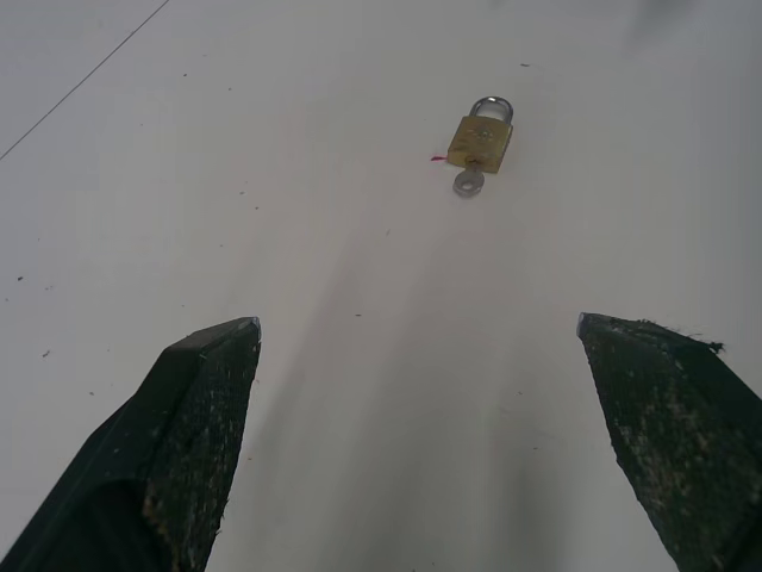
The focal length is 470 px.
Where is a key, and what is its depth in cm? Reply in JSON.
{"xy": [467, 181], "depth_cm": 20.6}
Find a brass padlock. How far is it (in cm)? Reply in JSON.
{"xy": [482, 140], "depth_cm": 20.9}
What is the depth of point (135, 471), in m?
0.056
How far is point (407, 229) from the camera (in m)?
0.201
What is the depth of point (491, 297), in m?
0.181
